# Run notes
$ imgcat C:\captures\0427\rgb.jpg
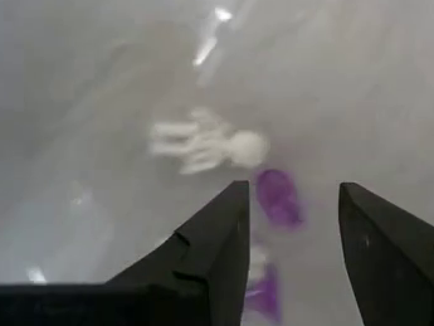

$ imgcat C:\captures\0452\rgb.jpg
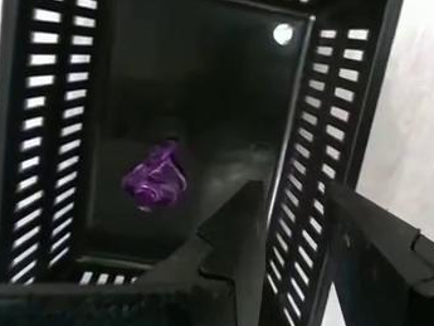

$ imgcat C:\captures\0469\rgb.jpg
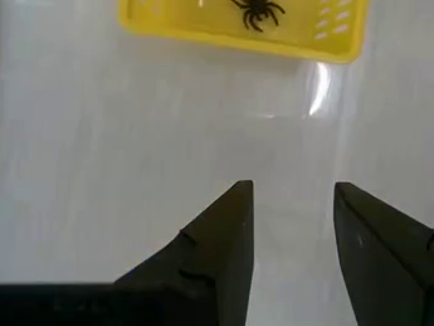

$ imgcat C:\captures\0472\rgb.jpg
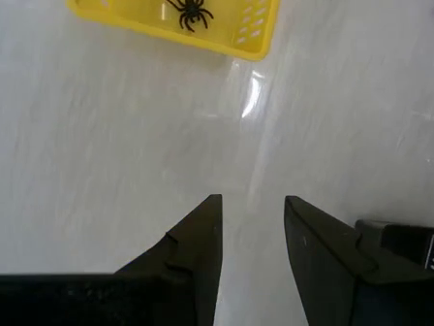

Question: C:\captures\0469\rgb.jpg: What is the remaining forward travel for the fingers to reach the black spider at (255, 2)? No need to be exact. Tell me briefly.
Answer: 6in ahead.

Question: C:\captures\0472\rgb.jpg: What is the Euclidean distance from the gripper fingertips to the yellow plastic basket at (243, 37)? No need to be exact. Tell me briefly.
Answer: Approximately 6in.

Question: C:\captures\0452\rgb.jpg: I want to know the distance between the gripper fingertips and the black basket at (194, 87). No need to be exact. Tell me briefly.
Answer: The fingertips are 3in from the black basket at (194, 87).

